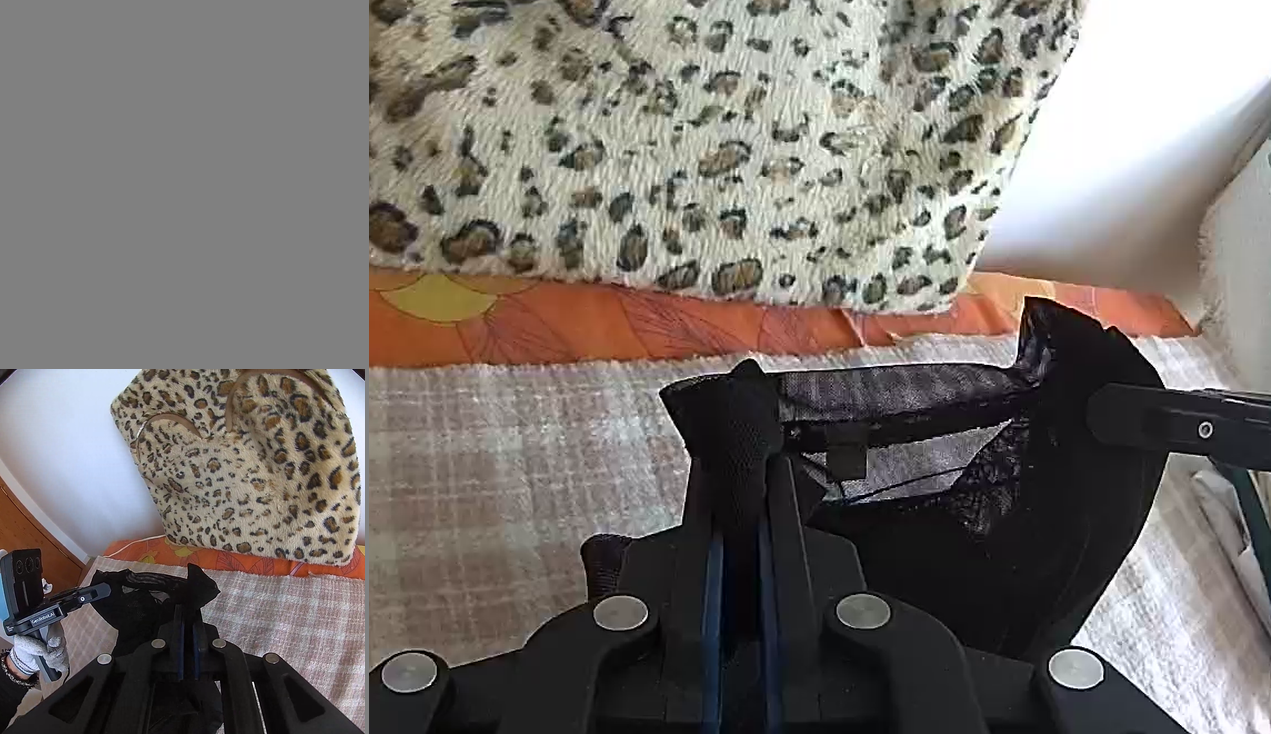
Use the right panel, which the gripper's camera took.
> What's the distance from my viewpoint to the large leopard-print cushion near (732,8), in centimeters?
Around 25.2 cm.
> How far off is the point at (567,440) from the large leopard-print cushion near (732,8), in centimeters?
roughly 18.5 cm
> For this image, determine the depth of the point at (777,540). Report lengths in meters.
0.096 m.
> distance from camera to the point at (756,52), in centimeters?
It's 26.9 cm away.
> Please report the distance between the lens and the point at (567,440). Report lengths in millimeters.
It's 235 mm away.
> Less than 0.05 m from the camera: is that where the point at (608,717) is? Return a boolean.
false
